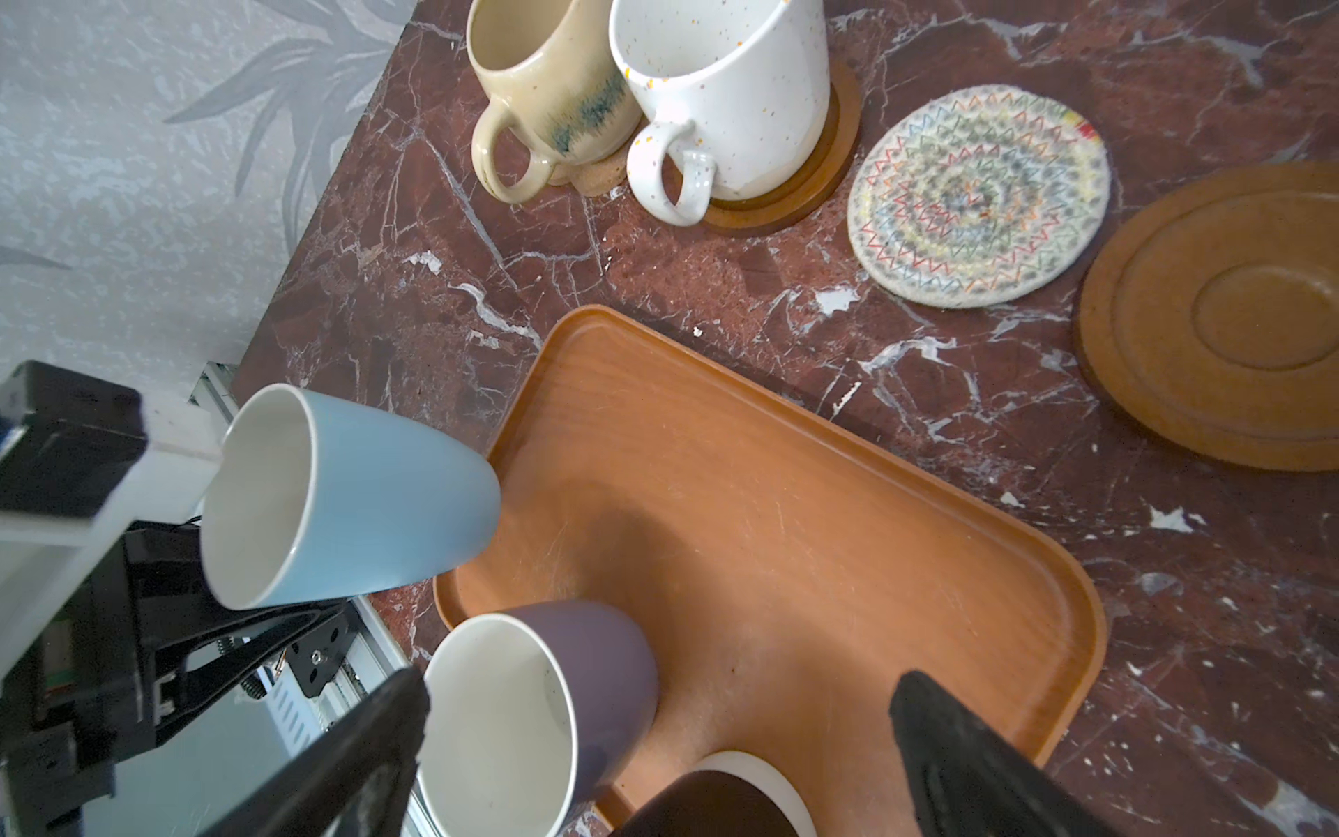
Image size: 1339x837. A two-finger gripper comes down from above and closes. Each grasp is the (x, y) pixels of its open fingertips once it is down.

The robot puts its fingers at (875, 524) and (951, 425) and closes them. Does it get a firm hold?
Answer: Yes

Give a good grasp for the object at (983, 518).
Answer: [[891, 502], [941, 454]]

